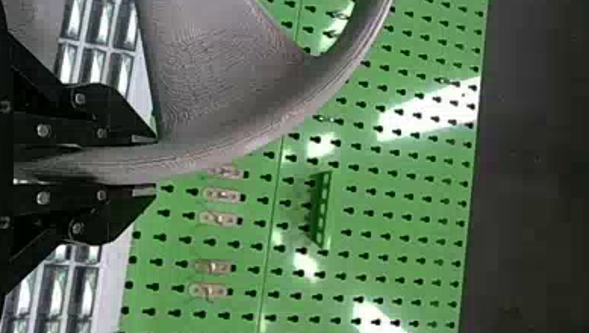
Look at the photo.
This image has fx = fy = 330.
1. the spot at (321, 94) or the spot at (349, 176) nearer to camera
Use a full sentence.
Comparing the spot at (321, 94) and the spot at (349, 176), the smaller distance from the camera belongs to the spot at (321, 94).
2. Looking at this photo, what's the depth of the spot at (230, 247)? [centimetres] Use a full sentence.
The spot at (230, 247) has a depth from the camera of 68.6 centimetres.
3. Could you check if the spot at (349, 192) is closer to the camera than 30 centimetres?
No.
4. Please compare the spot at (205, 115) and the spot at (150, 268) and say which is nearer to the camera. Use a full sentence.
Between the spot at (205, 115) and the spot at (150, 268), the lens is nearest to the spot at (205, 115).
